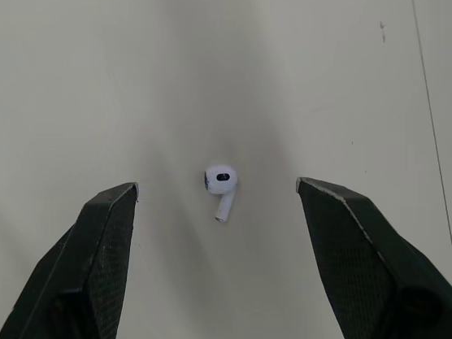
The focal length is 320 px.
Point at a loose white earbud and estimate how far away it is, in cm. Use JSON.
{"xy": [220, 184], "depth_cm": 15.9}
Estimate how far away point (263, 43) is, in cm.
15.5
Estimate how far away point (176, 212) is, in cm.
15.5
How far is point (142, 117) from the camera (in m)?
0.147
